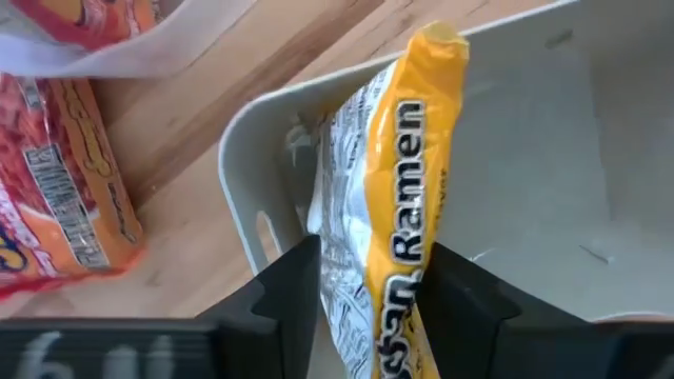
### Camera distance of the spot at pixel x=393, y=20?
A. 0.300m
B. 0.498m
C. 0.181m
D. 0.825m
C

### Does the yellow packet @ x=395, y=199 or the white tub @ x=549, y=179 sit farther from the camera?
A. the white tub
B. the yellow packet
A

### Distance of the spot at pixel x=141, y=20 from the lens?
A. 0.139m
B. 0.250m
A

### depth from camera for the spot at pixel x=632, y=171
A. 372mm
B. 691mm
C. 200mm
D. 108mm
C

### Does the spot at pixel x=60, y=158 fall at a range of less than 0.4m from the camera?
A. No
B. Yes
B

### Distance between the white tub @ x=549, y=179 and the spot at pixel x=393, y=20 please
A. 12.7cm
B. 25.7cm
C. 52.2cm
A

